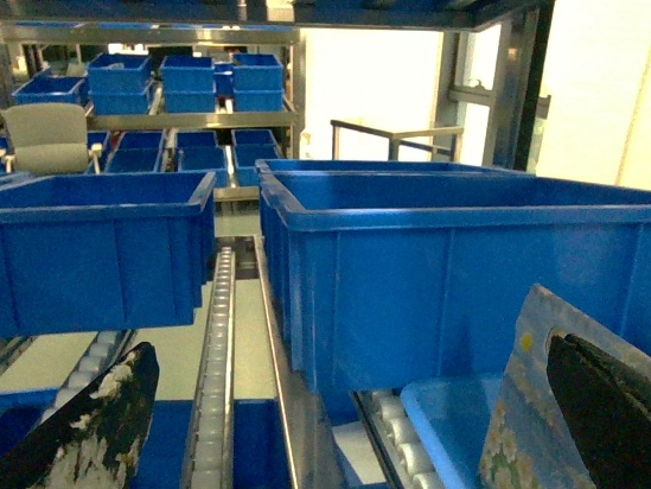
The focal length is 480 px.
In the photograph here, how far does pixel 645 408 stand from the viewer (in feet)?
0.249

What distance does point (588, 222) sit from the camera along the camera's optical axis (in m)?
0.433

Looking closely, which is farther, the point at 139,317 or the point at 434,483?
the point at 139,317

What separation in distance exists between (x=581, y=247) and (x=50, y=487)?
0.465 m

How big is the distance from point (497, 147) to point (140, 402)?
3.166 ft

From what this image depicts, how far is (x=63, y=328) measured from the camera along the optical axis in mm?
610

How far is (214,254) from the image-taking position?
39.50 inches

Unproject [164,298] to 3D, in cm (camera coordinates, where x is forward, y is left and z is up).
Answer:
(62.6, 21.4, -7.1)

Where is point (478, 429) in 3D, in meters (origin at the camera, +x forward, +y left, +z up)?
(0.412, -0.132, -0.160)

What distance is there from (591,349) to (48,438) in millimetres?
94

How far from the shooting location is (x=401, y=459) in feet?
1.280

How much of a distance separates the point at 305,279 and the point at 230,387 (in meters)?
0.177

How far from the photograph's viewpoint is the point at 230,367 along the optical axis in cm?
54.1

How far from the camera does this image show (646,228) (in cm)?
44.8

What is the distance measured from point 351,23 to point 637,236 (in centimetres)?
67.4

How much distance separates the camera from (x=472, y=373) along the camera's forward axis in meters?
0.453

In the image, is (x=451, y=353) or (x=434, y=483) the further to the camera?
(x=451, y=353)

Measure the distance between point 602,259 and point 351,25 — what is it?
0.674 meters

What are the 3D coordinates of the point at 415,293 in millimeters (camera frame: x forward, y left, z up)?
(419, -79, -43)

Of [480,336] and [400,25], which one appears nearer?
[480,336]

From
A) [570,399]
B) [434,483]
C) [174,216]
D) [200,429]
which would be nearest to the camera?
[570,399]

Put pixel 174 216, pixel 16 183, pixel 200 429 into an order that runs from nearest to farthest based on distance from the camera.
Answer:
pixel 200 429 → pixel 174 216 → pixel 16 183

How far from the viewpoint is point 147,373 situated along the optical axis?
0.306 feet
